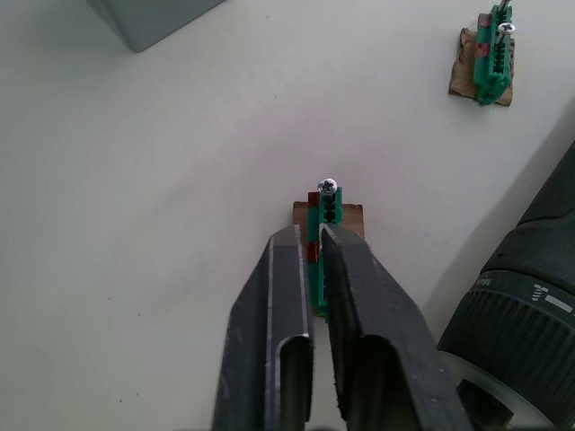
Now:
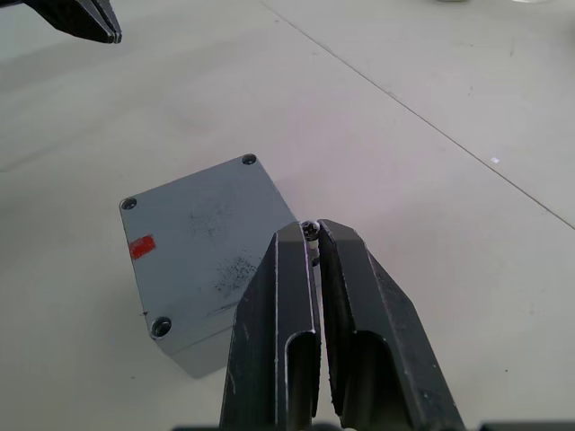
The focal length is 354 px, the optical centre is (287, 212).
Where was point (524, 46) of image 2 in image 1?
out of view
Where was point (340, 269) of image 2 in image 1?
on the gripper
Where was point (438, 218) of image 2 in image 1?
out of view
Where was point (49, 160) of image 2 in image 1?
out of view
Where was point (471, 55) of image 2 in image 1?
out of view
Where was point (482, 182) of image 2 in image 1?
out of view
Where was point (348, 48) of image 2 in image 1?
out of view
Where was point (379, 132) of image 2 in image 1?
out of view
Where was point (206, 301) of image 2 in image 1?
out of view
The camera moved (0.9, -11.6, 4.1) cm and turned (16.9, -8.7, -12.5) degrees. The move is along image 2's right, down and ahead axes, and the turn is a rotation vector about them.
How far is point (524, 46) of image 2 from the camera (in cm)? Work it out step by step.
Match in image 1: out of view, so can't triangulate
Depth ≈ 34.1 cm
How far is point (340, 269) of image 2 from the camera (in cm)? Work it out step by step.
Match in image 1: it moves with the camera, so can't triangulate
Depth ≈ 7.2 cm
